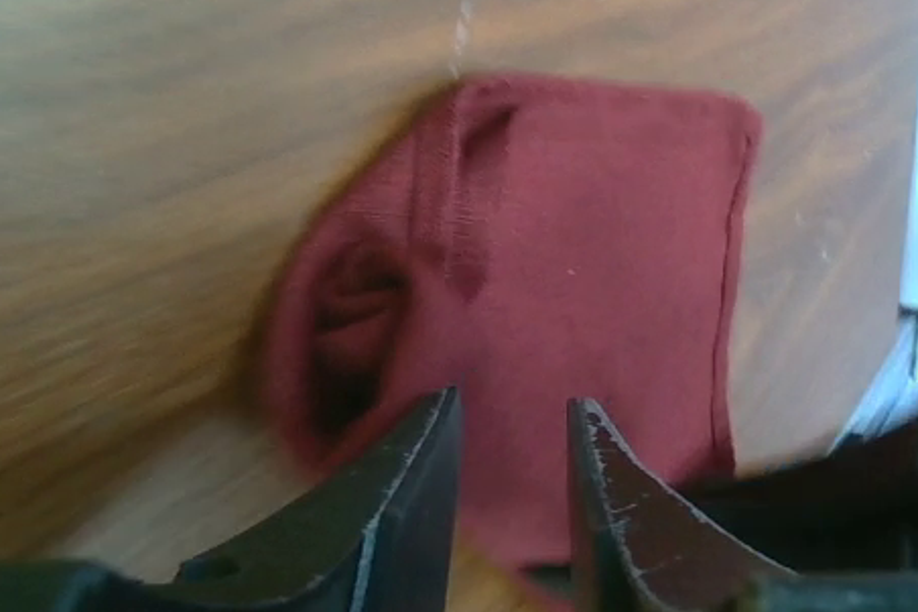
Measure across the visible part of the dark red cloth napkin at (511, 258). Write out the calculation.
True size ≈ 13.8 cm
Edge pixels: (488, 555), (526, 75)
Size in the image = sqrt((526 - 488)^2 + (555 - 75)^2) = 482 px
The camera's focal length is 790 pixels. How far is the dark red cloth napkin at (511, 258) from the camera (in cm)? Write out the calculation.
Depth = focal length * true size / size in the image = 790 * 13.8 / 482 = 22.6 cm
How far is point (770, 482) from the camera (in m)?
0.192
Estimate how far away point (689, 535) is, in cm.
8.4
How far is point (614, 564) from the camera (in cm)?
7.6
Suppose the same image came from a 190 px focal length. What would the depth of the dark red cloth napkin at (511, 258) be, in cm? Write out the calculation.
Depth = focal length * true size / size in the image = 190 * 13.8 / 482 = 5.4 cm
